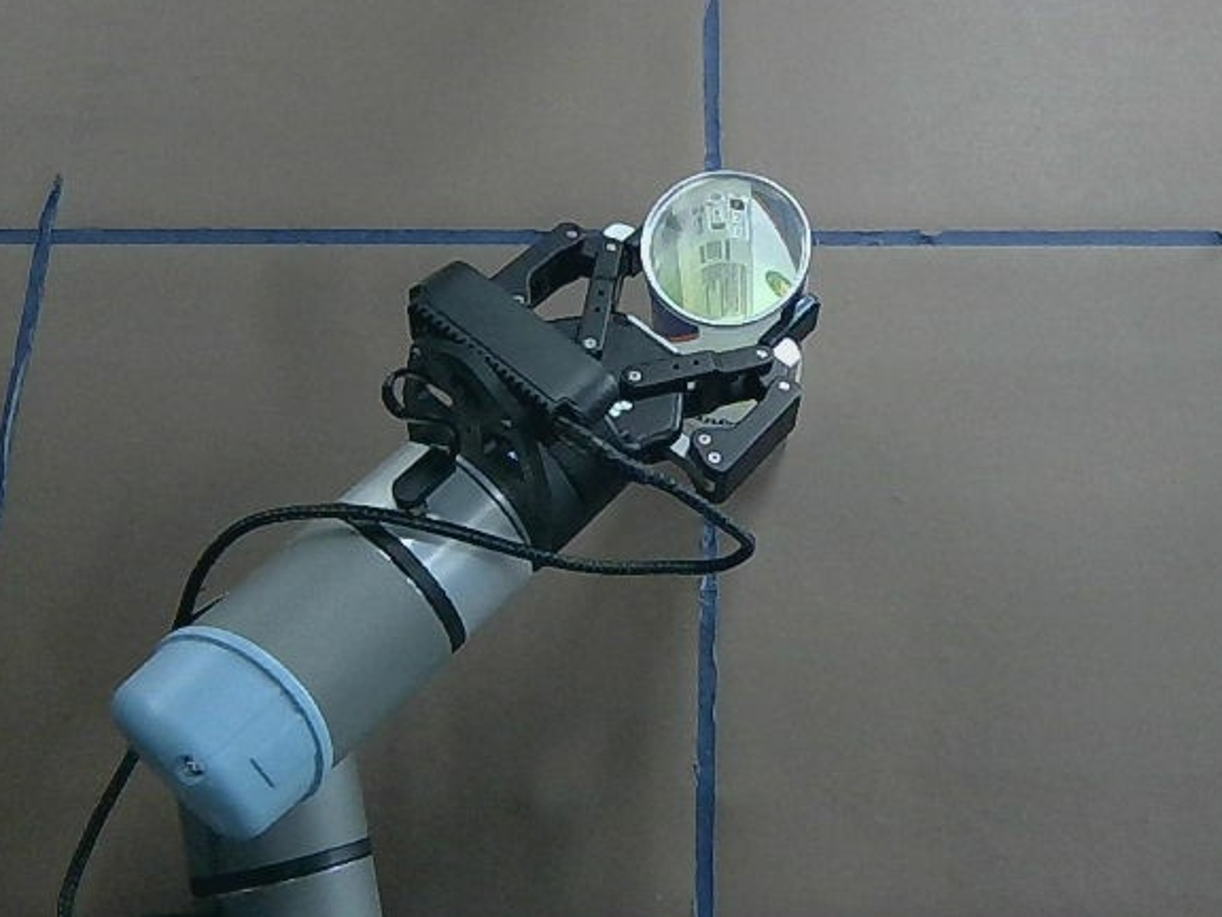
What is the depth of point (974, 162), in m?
0.92
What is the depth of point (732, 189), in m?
0.69
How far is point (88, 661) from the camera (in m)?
0.80
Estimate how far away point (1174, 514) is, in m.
0.84
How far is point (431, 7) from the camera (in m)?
0.95
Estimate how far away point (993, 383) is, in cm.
86.3
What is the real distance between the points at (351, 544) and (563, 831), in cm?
28.3
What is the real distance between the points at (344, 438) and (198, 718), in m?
0.35
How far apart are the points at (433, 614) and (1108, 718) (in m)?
0.40
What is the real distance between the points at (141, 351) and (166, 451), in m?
0.06
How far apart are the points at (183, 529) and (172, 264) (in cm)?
16.9
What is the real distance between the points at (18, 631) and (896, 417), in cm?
50.1
